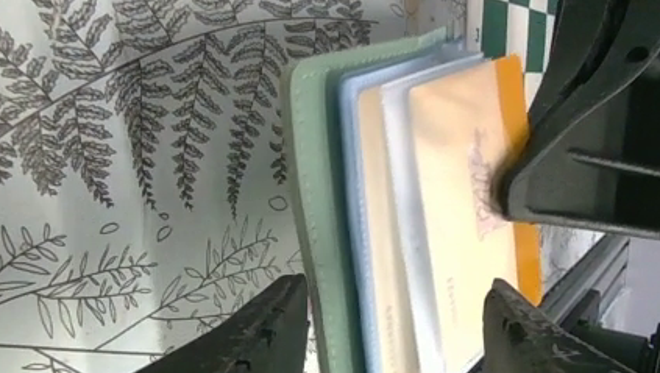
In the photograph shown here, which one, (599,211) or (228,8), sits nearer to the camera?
(228,8)

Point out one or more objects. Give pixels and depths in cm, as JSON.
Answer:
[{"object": "tan credit card", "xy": [457, 188], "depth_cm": 18.7}]

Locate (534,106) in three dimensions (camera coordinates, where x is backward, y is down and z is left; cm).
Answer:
(-22.6, -2.7, -7.1)

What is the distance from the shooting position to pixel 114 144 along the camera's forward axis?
16.0 cm

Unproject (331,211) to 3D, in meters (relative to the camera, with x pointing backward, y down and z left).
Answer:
(-0.157, 0.006, -0.001)

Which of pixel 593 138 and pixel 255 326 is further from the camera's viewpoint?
pixel 593 138

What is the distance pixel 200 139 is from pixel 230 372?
101 millimetres

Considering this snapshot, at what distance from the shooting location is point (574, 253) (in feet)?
1.866

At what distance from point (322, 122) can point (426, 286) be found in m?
0.056

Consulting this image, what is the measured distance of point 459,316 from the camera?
192 millimetres

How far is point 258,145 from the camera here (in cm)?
20.1

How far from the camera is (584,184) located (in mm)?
223

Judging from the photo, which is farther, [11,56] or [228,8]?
[228,8]

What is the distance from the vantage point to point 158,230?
0.173m

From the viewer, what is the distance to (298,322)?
138 millimetres

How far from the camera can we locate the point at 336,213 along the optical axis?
157mm

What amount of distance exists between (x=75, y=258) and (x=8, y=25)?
5.0 centimetres

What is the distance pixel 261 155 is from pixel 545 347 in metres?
0.122
